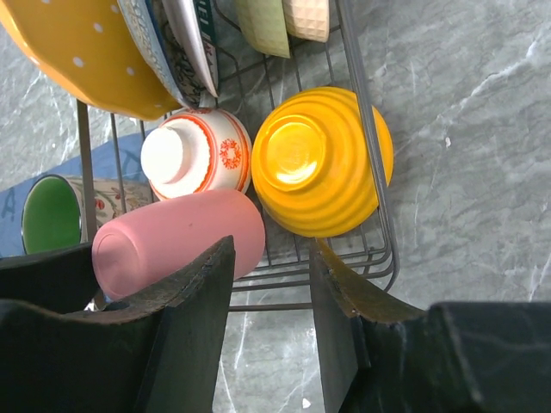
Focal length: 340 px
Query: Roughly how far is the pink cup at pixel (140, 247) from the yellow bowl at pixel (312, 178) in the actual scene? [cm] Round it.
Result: Just about 12 cm.
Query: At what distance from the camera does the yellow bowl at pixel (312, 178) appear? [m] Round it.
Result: I'd estimate 0.24 m.
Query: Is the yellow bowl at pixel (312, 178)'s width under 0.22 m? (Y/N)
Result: Y
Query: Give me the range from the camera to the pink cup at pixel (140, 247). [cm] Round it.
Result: I'd say 19 cm.
